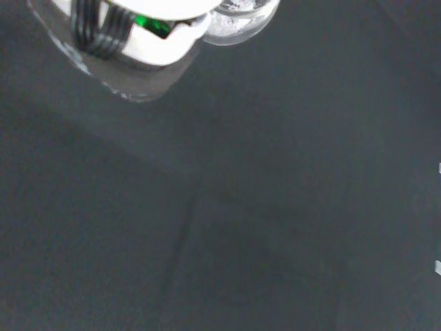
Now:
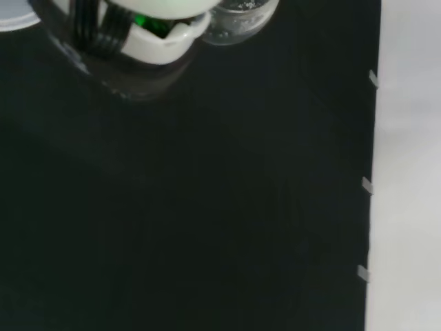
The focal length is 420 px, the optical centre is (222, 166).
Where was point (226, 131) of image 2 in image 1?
[279, 115]
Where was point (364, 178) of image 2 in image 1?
[439, 163]
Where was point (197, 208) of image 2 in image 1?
[249, 199]
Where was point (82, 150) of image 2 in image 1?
[123, 139]
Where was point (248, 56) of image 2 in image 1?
[301, 34]
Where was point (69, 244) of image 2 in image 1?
[113, 238]
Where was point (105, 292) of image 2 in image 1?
[152, 288]
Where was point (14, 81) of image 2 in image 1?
[49, 69]
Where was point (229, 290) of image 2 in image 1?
[289, 288]
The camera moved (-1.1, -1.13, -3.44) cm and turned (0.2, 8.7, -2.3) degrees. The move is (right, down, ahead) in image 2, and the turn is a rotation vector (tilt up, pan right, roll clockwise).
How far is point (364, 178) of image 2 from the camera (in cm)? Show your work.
Same point in image 1: (439, 163)
Lens distortion: small
Corrected for the turn = (439, 163) rotated by (-0.2, -8.7, 2.3) degrees = (363, 172)
Shift in y = 172 - 178 = -6 px, too small to triangulate
Depth ≈ 80.8 cm
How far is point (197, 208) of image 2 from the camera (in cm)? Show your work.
Same point in image 1: (249, 199)
Lens distortion: small
Corrected for the turn = (249, 199) rotated by (-0.2, -8.7, 2.3) degrees = (184, 200)
Shift in x = 184 - 197 = -13 px
Pixels from centre = 184 - 222 = -38 px
Depth = (focal length * move right - pixels from centre * move ahead) / shift = (420 * (-1.1) - (-38) * (-3.44)) / (-13) = (-462 - 130.72) / (-13) = -592.72 / (-13) = 45.6 cm
